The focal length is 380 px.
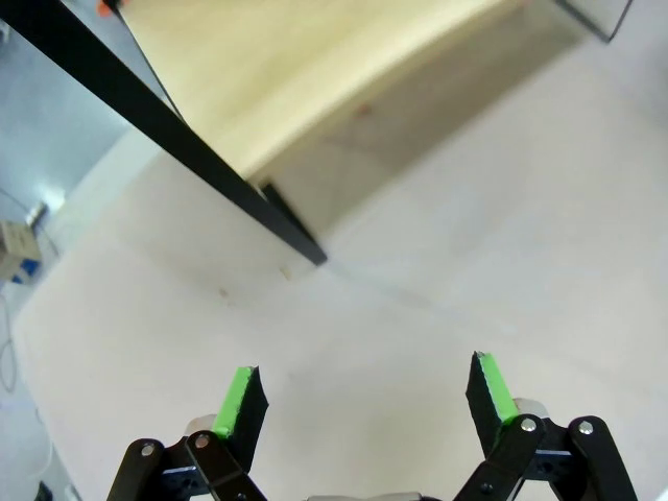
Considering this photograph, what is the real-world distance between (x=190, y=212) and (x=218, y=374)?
6.06 inches

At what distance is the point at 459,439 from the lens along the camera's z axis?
0.871 ft

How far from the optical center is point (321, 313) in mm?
305

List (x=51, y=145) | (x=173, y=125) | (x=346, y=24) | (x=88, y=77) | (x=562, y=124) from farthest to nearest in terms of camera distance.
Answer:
(x=51, y=145), (x=562, y=124), (x=346, y=24), (x=173, y=125), (x=88, y=77)

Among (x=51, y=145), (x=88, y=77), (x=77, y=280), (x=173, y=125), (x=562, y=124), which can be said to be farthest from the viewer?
(x=51, y=145)

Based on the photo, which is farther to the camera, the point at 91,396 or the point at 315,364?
the point at 91,396

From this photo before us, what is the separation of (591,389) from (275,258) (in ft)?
0.97

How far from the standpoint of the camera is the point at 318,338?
301 mm

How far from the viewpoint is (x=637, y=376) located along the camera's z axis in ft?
0.80

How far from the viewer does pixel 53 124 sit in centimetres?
154.0

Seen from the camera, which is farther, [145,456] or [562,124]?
[562,124]

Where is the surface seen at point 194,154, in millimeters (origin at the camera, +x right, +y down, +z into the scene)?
(-49, -35, 122)

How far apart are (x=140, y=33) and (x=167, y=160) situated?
0.600 ft

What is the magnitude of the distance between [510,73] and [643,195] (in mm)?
176

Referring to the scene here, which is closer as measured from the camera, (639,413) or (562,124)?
(639,413)

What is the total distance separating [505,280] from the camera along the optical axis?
0.28 metres

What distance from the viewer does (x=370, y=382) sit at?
288 mm

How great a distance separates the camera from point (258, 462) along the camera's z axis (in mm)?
288

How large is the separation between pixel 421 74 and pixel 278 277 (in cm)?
23.4

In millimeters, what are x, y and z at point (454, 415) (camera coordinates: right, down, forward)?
(95, 126, 270)

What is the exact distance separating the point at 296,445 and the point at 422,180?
0.808 ft

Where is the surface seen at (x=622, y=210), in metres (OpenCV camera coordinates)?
(0.262, -0.042, 0.272)

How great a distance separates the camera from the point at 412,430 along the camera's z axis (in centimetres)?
27.4
